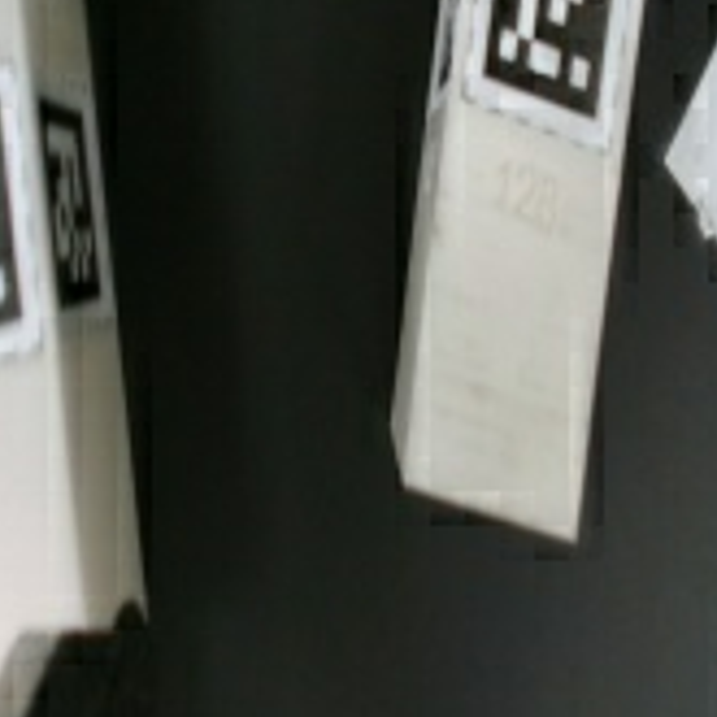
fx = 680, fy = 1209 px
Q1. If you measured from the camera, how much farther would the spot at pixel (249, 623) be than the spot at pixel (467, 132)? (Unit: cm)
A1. 3.5

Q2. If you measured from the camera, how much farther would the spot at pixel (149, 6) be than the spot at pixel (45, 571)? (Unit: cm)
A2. 2.6

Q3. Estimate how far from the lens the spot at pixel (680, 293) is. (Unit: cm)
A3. 14.6

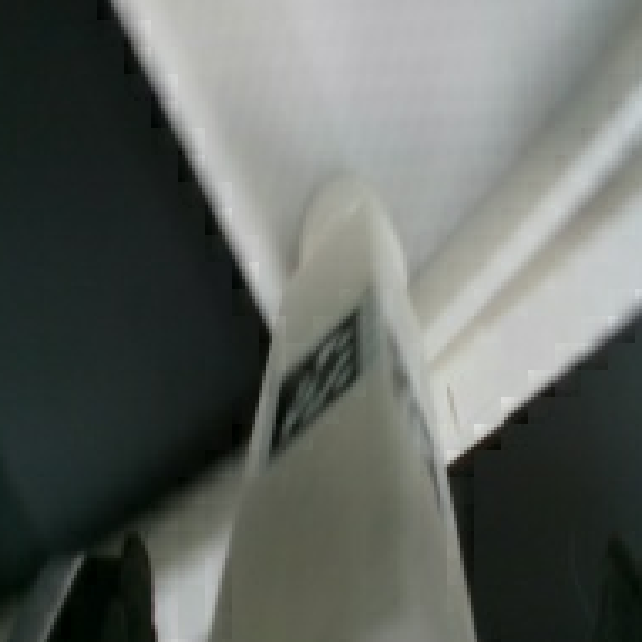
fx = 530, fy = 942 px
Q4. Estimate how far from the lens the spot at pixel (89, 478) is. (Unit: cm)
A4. 20.7

